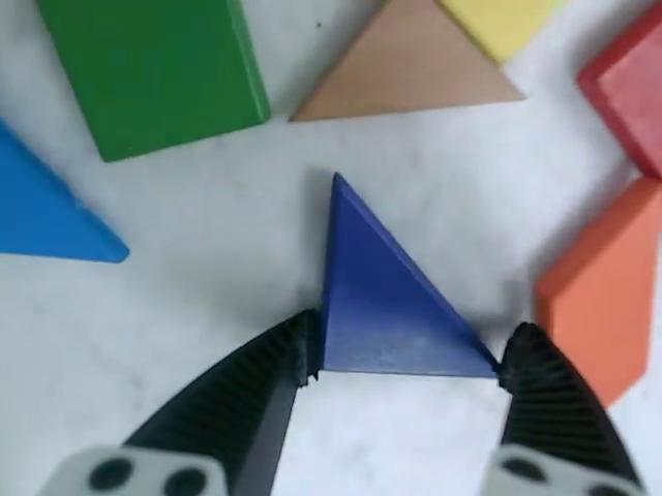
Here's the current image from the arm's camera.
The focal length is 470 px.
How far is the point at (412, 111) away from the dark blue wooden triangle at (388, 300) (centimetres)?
4.3 cm
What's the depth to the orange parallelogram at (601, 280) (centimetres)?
11.1 cm
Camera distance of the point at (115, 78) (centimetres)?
8.9 cm
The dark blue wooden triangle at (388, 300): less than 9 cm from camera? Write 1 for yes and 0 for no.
0
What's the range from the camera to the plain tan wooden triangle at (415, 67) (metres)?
0.095 m
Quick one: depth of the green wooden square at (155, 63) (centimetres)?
8.8 cm
